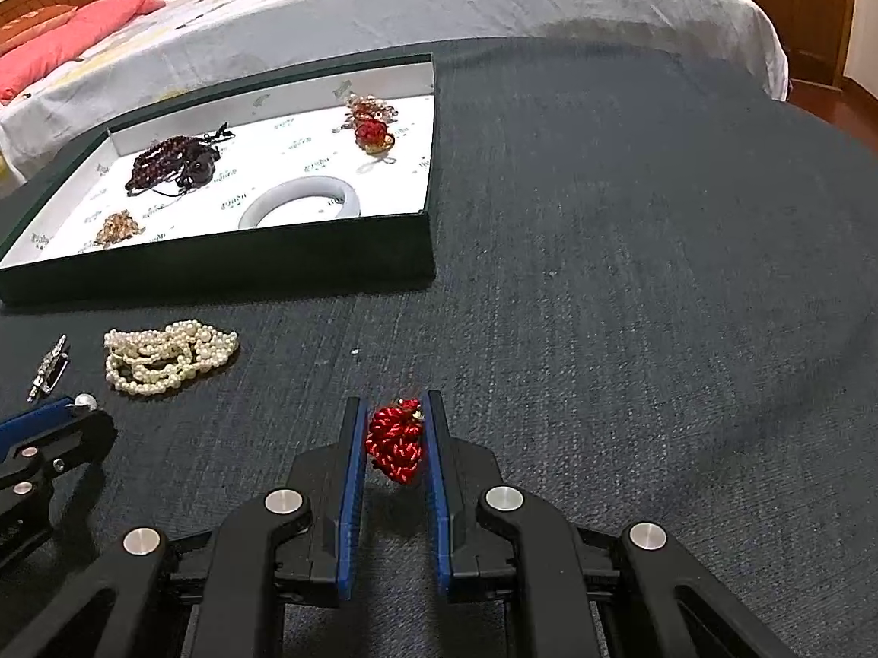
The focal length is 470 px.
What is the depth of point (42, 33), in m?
1.016
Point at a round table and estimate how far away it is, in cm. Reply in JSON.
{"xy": [654, 257], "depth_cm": 19.3}
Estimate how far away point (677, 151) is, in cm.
25.5
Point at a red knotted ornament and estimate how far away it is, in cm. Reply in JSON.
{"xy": [395, 446], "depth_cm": 12.0}
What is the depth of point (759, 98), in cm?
31.5
